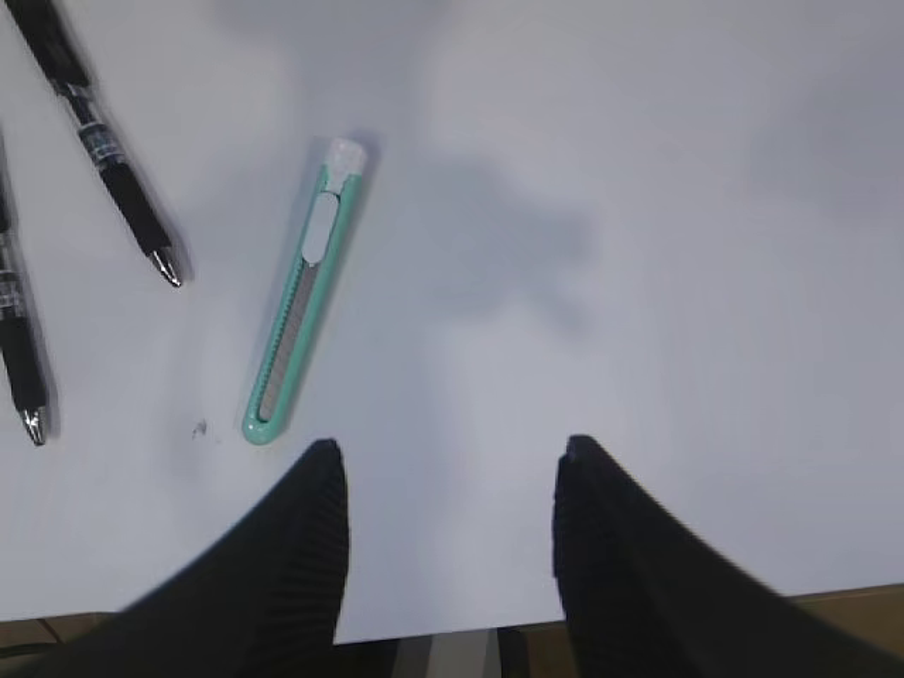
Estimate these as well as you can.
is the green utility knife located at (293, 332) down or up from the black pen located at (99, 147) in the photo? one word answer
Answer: down
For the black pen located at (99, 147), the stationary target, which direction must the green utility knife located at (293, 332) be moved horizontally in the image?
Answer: left
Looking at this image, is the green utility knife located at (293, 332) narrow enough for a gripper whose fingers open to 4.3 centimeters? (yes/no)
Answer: yes
